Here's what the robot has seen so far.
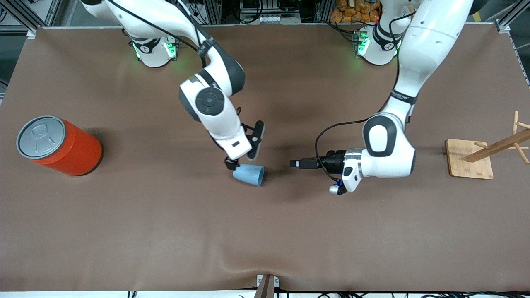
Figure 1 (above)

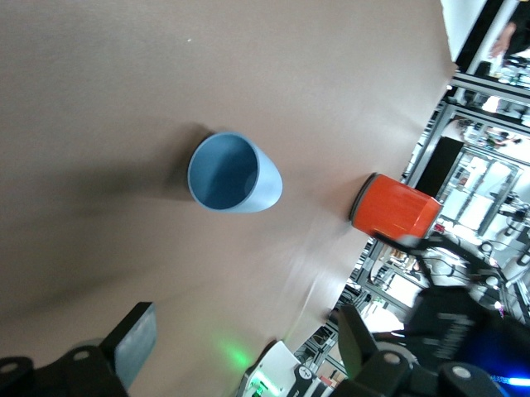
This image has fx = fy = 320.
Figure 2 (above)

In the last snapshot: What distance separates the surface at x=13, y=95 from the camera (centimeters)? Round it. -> Roughly 18 cm.
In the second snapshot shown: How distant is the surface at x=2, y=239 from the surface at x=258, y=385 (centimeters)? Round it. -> Roughly 77 cm.
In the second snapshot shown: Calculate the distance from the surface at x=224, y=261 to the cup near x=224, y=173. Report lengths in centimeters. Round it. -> Roughly 16 cm.
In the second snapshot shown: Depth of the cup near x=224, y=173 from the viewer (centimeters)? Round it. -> Roughly 37 cm.
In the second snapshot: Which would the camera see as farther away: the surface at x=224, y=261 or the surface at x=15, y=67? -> The surface at x=224, y=261.
